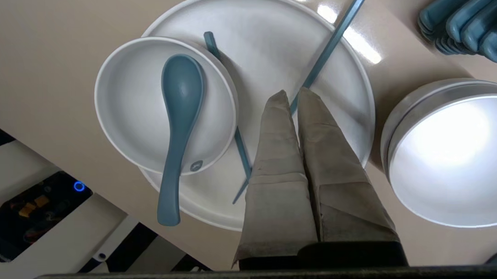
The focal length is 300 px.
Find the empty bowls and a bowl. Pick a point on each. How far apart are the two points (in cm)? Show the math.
Empty bowls: at (458, 156), depth ≈ 24.5 cm
Bowl: at (125, 101), depth ≈ 26.0 cm
Offset in the image plane ≈ 29.0 cm
Depth offset = 26.0 − 24.5 = 1.5 cm
Straight-line distance = √(offset in the image plane² + depth offset²) = √(29.0² + 1.5²) = 29.0 cm
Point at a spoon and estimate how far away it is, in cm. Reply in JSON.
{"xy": [180, 101], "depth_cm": 26.3}
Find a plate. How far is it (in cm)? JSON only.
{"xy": [271, 28], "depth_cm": 26.1}
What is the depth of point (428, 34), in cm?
24.3
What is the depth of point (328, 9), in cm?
25.7
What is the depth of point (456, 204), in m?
0.240
